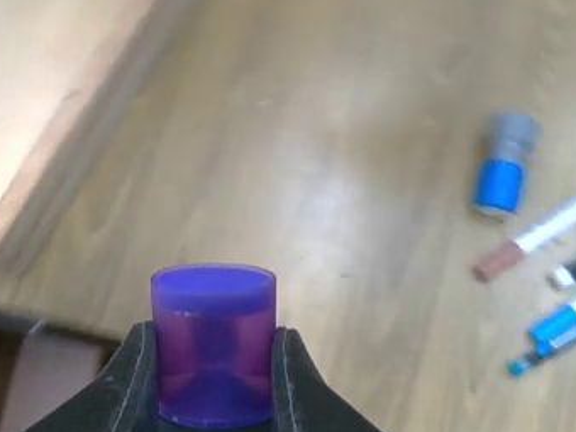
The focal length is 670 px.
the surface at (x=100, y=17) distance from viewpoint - 20.3 inches
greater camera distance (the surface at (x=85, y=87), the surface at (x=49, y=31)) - the surface at (x=49, y=31)
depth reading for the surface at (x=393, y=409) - 16.7 inches
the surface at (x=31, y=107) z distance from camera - 19.6 inches
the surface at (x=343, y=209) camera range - 18.3 inches
